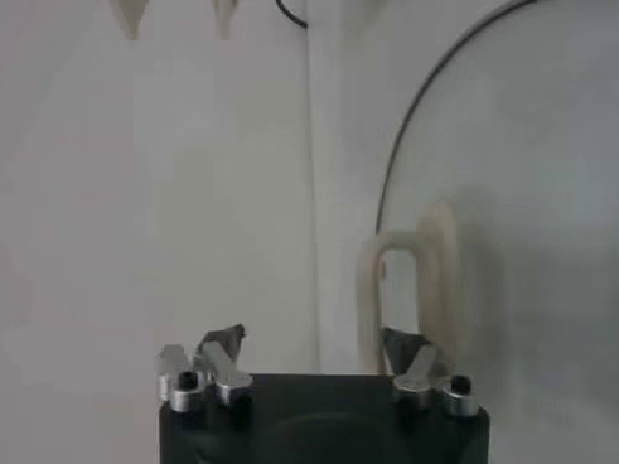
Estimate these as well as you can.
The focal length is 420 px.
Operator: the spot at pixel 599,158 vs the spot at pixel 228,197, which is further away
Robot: spot at pixel 228,197
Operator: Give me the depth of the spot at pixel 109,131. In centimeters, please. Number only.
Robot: 50.7
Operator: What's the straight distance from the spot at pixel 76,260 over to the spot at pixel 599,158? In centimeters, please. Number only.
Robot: 51.8
